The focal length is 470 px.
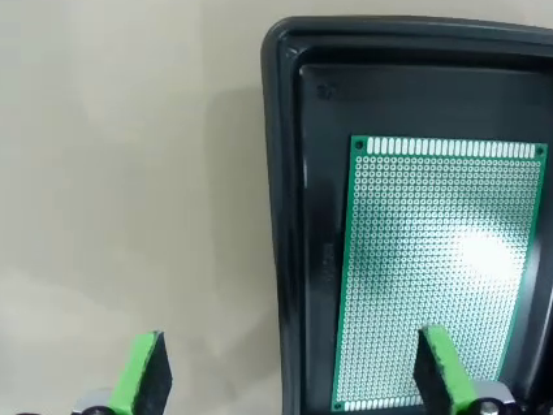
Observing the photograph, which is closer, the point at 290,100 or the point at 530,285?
the point at 290,100

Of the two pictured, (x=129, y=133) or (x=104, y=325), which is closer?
(x=129, y=133)

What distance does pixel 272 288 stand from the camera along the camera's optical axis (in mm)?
175

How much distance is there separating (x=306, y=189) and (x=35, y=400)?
16.3 centimetres

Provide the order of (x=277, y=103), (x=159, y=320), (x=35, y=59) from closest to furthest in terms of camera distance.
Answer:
(x=277, y=103) → (x=35, y=59) → (x=159, y=320)

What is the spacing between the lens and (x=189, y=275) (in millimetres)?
172

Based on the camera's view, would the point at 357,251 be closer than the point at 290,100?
No

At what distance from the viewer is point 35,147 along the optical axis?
154mm

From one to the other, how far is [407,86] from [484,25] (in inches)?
1.49

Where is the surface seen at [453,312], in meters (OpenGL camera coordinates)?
(0.073, -0.044, -0.181)

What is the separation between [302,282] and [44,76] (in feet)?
0.374

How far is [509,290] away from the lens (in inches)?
7.08

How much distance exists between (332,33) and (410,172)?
0.209 ft

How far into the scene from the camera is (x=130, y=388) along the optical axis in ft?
0.363

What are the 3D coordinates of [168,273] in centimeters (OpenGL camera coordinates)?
(-4.1, -2.5, -17.1)

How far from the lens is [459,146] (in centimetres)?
15.9

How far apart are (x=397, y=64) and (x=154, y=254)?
0.110m

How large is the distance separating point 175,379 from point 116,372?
0.026 metres

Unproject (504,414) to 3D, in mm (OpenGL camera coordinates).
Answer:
(52, -48, -91)

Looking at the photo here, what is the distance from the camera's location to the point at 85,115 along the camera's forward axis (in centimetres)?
15.1

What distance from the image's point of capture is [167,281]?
0.172 m

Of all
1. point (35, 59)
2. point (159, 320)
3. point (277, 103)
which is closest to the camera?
point (277, 103)

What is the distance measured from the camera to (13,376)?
0.185 m
